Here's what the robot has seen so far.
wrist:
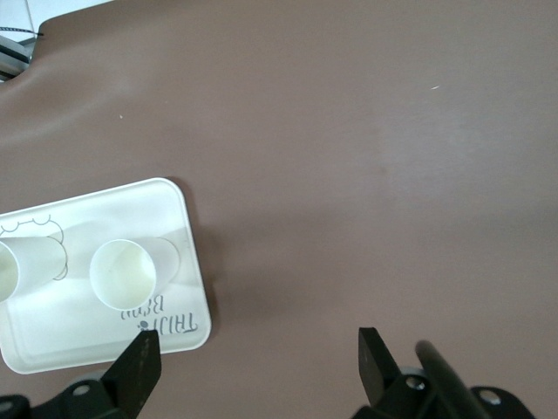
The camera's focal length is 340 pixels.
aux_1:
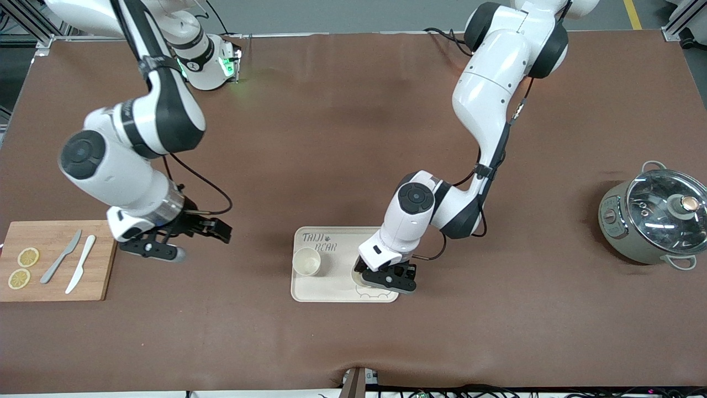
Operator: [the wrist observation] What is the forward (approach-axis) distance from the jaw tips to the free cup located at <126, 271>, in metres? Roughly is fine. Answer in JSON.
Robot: {"value_m": 0.24}
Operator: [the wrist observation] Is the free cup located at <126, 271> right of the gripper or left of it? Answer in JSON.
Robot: {"value": "left"}
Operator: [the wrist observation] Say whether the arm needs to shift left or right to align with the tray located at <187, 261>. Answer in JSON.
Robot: {"value": "left"}
